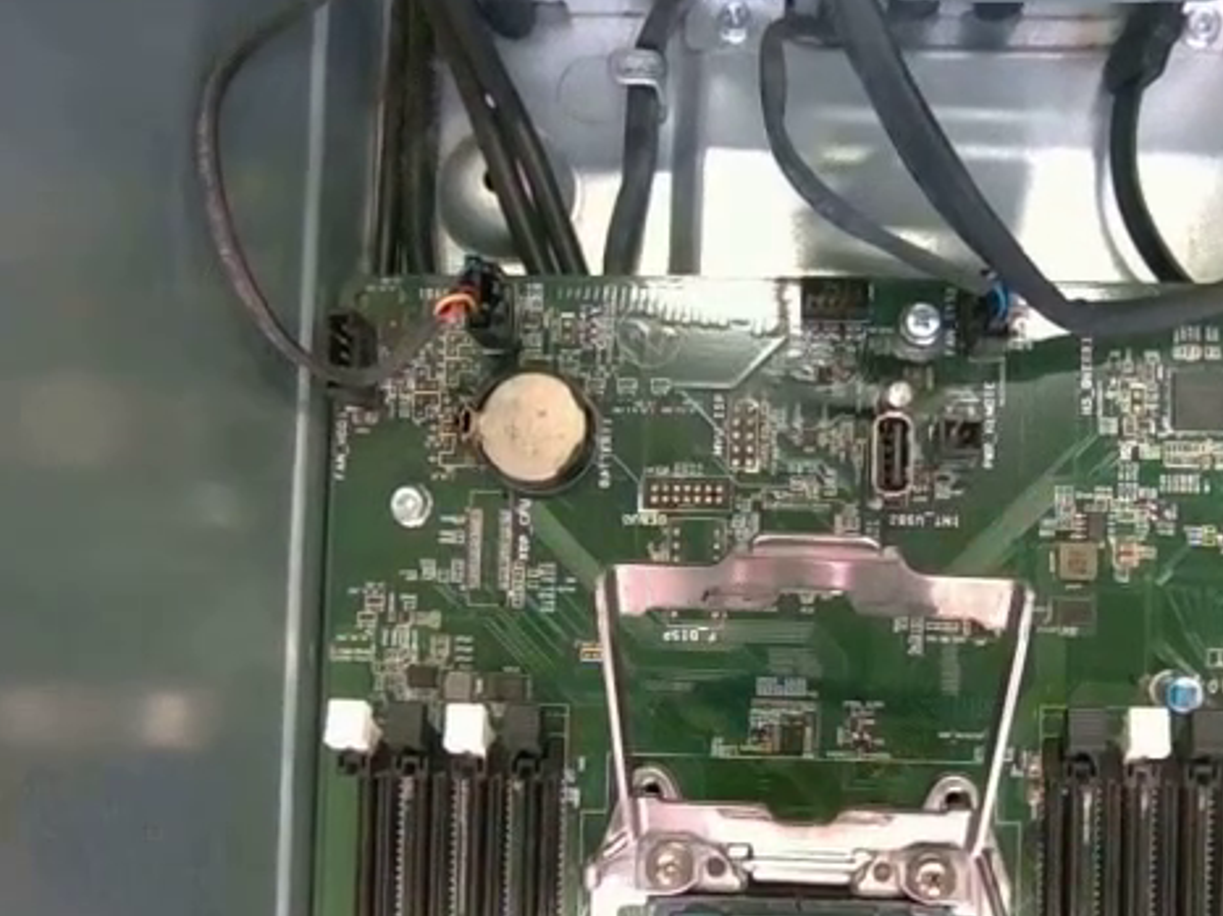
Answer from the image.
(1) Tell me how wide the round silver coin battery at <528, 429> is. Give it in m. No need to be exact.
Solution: 0.02 metres.
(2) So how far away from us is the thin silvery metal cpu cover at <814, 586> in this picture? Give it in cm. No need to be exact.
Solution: 19 centimetres.
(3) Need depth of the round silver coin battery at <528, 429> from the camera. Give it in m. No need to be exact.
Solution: 0.19 metres.
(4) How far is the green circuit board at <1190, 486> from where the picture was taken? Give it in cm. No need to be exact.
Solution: 19 centimetres.
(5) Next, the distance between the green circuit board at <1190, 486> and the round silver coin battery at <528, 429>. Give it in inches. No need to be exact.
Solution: 5 inches.
